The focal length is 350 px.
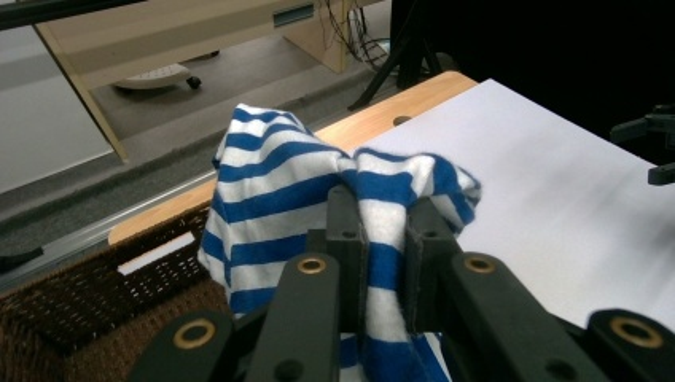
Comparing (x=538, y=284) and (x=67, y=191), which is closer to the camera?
(x=538, y=284)

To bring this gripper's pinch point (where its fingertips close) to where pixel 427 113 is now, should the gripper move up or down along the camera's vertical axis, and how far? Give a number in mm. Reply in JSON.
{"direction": "up", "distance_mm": 162}

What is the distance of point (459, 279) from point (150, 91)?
2031 millimetres

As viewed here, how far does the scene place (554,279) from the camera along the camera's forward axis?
45.5 centimetres

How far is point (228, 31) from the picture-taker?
1426mm

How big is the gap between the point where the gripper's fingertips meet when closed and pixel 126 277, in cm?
35.4

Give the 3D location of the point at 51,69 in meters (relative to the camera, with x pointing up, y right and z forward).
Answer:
(0.384, -0.900, 1.078)

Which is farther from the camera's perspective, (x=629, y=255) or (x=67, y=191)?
(x=67, y=191)

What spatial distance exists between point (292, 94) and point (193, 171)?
657 millimetres

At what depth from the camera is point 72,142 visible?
1.24 metres

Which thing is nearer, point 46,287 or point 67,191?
point 46,287

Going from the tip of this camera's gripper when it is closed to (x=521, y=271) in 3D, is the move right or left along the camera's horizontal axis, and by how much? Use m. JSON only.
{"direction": "right", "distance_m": 0.237}

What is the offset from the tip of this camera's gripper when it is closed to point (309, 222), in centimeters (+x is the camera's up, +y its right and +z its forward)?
(-0.4, -2.0, 1.2)

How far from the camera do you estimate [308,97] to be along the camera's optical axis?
69.30 inches

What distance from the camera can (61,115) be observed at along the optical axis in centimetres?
116.6

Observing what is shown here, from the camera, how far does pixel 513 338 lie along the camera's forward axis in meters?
0.05

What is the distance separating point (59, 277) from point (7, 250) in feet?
3.93

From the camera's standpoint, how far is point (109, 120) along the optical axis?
1609 mm

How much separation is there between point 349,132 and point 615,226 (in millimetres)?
456

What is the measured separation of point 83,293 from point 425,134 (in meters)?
0.56

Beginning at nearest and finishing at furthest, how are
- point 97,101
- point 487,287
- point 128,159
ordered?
1. point 487,287
2. point 128,159
3. point 97,101

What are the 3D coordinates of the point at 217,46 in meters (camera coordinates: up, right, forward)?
(0.604, -0.504, 1.439)

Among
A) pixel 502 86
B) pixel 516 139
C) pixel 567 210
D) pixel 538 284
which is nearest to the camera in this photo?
pixel 538 284

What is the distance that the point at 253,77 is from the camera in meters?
1.88

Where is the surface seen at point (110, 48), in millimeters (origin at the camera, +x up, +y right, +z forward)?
(500, -795, 1198)

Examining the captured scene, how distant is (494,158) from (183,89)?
166.1 centimetres

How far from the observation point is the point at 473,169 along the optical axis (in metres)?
0.59
